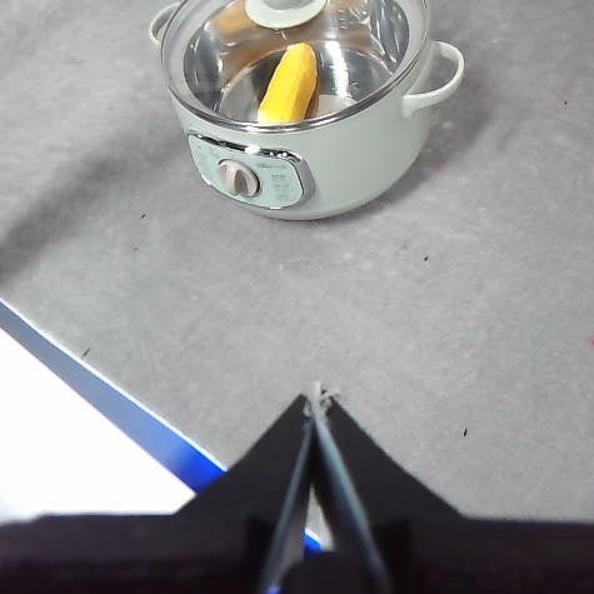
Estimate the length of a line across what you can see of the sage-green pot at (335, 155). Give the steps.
True size ≈ 22.1 cm
Opposite edges: (175, 110), (429, 110)
Size in pixels = 429 - 175 = 254 px
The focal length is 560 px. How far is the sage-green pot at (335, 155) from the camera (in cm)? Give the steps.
Distance from the camera = focal length × true size / size in pixels = 560 × 22.1 / 254 = 48.7 cm
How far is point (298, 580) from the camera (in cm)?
7.4
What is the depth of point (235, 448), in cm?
46.2
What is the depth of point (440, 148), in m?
0.582
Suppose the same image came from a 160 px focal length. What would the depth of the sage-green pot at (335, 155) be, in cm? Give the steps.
Distance from the camera = focal length × true size / size in pixels = 160 × 22.1 / 254 = 13.9 cm
